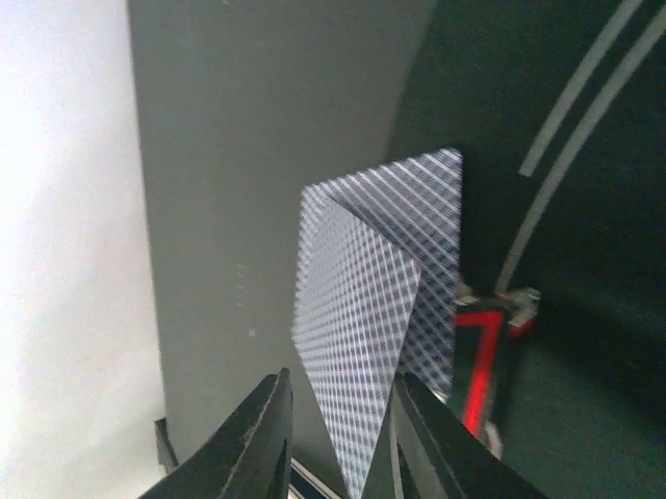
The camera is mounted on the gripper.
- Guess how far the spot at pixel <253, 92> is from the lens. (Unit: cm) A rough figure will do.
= 20
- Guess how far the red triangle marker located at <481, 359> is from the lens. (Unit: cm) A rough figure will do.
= 10
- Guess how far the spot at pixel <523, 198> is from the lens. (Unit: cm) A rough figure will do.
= 9
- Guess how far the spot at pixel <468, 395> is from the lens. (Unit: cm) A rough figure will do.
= 10
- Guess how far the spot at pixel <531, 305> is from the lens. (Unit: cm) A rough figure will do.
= 9
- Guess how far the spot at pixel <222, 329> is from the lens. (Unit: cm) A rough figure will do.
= 29
